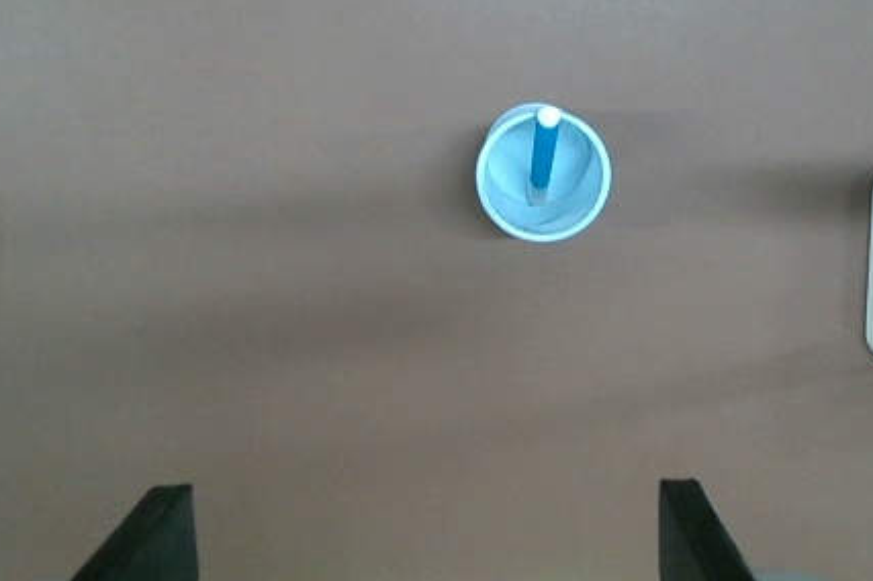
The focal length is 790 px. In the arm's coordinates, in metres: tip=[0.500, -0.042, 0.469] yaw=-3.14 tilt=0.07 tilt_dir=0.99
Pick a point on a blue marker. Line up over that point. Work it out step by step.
Blue marker: at (548, 115)
Where the gripper would land: (482, 182)
Offset right in the image ≈ 0.046 m
Offset up in the image ≈ 0.058 m
Image right, in the arm's axes = (cos(yaw), sin(yaw)) = (cos(-3.14), sin(-3.14)) = (-1.000, -0.002)
Image up, in the arm's axes = (-sin(yaw), cos(yaw)) = (0.002, -1.000)
Move = offset right × image right + offset up × image up = 0.046 × (-1.000, -0.002) + 0.058 × (0.002, -1.000) = (-0.046, -0.058) m
New position = tip + move = (0.500, -0.042) + (-0.046, -0.058) = (0.454, -0.100) m
Distance to move = √((-0.046)² + (-0.058)²) = 0.074 m
Lined up before moving (within 0.02 m)? 0.074 ≥ 0.02, so no
